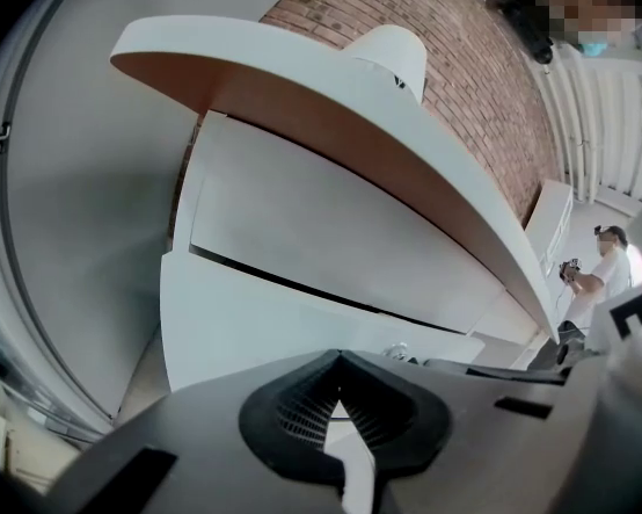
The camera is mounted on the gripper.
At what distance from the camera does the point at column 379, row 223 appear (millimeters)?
104 millimeters
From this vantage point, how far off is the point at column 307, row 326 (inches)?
4.1 inches
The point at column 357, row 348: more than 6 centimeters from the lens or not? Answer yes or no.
yes
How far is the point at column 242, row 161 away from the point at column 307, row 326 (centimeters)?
10.1 centimeters
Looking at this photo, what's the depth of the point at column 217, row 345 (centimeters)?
10.0 centimeters
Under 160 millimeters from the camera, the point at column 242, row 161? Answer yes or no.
yes
